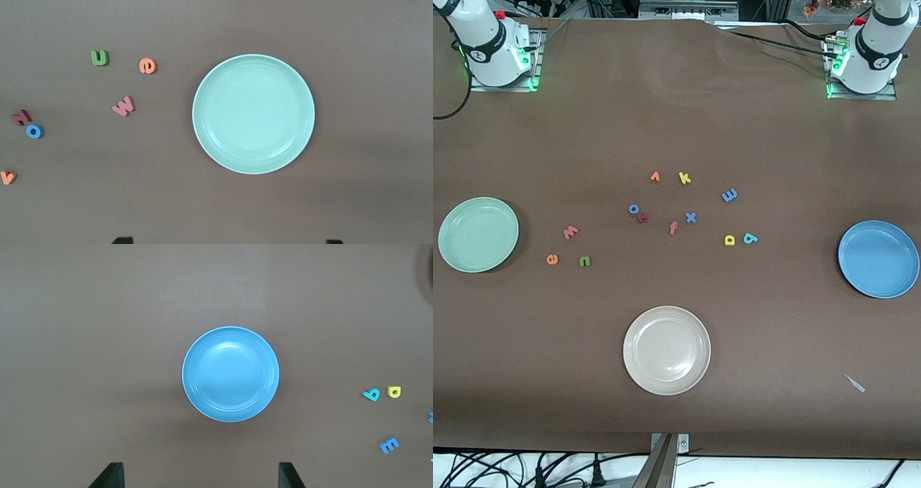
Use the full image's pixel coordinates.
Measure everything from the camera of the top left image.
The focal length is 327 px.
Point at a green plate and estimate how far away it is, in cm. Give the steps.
Position in the image: (253, 114)
Edge pixels: (192, 114), (315, 114)
Size in the image = 315 - 192 = 123 px
Real size ≈ 20.0 cm
Distance from the camera = focal length · real size / size in the image = 327 · 20.0 / 123 = 53.2 cm
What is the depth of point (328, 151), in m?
0.566
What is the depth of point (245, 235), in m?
0.608
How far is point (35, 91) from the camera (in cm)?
55.5
